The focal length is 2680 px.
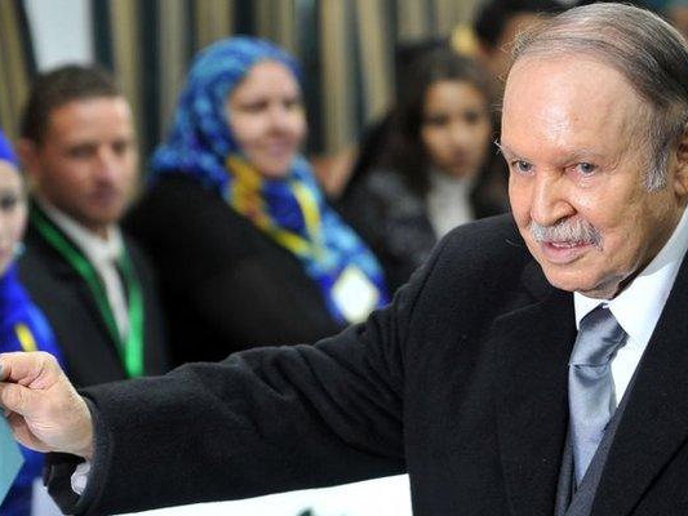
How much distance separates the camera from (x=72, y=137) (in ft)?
22.8

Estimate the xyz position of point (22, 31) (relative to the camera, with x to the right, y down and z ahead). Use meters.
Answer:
(-0.96, -0.68, 8.00)

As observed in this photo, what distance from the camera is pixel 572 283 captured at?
3306 mm

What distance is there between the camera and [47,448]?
3600 mm

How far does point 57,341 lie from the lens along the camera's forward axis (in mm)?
6256

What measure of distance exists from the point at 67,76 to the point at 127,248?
0.48 metres

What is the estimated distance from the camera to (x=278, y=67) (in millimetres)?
7795

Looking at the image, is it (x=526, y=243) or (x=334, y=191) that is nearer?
(x=526, y=243)

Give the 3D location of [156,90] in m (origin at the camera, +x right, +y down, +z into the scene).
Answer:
(-0.61, -0.55, 8.78)

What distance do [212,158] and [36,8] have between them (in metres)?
0.89

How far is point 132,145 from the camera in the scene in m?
7.22

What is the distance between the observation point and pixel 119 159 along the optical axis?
23.1 ft

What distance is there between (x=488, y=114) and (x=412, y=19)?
6.28ft

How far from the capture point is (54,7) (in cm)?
819

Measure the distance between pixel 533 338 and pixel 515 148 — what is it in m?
0.43

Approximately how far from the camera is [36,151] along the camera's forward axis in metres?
7.05

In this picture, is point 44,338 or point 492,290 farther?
point 44,338

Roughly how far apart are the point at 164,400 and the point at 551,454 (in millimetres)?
602

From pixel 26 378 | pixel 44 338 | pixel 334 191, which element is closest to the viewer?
pixel 26 378

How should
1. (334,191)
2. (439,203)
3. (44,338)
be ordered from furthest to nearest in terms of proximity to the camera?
(334,191), (439,203), (44,338)

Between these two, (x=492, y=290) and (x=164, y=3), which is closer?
(x=492, y=290)

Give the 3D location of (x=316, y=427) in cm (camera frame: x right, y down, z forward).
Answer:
(-4, 25, 387)

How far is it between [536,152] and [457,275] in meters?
0.61
